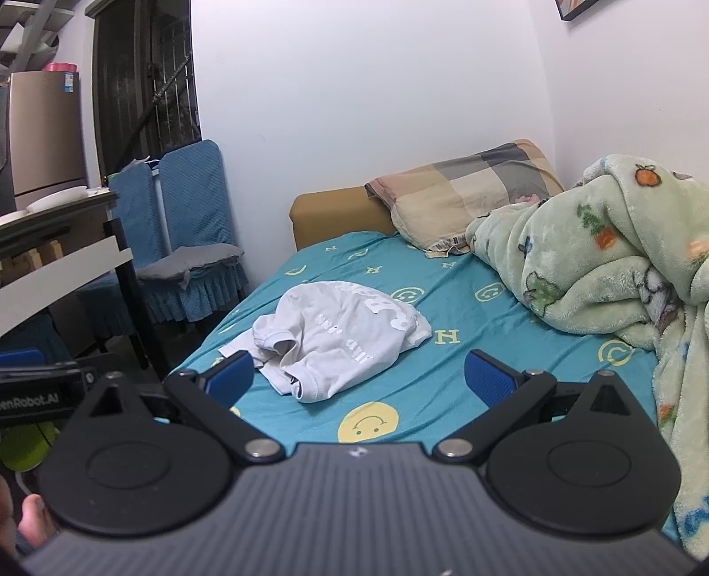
The spot at (142, 218) lies at roughly 140.1 cm from the camera.
The spot at (424, 20) sits 103.4 cm from the camera.
The spot at (353, 301) lies at a distance from the spot at (419, 88) of about 102.1 cm.
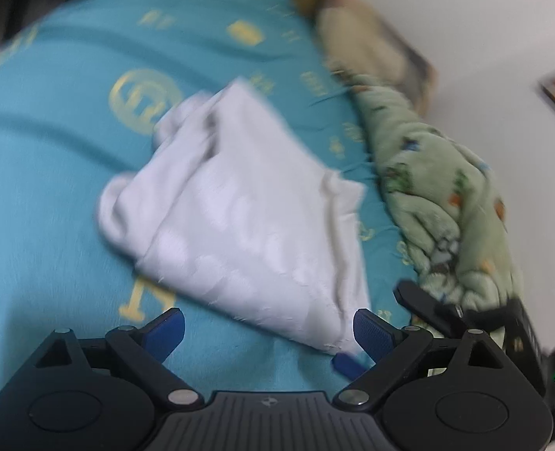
The spot at (407, 129) lies at roughly 64.2 cm from the camera.
The spot at (114, 199) sits 17.5 cm from the camera.
The spot at (112, 33) lies at a distance from the spot at (125, 211) of about 24.0 cm.
